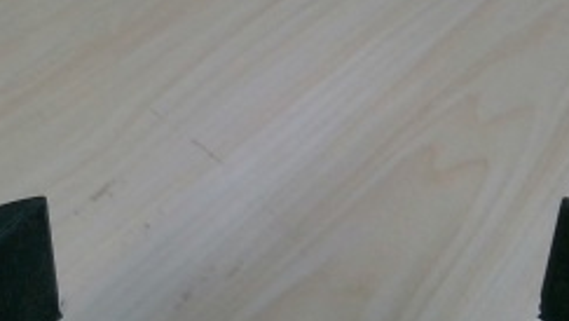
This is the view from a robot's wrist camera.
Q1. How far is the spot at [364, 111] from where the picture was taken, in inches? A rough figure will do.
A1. The camera sees the spot at [364, 111] at a depth of 9 in.

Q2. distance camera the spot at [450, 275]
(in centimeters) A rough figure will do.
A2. Relative to the camera, the spot at [450, 275] sits at a depth of 19 cm.

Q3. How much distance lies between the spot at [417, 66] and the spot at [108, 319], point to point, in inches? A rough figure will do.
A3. Between the spot at [417, 66] and the spot at [108, 319], the distance is 7 in.

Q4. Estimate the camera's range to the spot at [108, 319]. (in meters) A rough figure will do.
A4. The spot at [108, 319] lies at roughly 0.18 m from the camera.

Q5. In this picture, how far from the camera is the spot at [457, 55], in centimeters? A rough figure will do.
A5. From the lens, the spot at [457, 55] is about 26 cm away.

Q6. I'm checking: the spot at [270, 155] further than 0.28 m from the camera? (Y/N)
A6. N

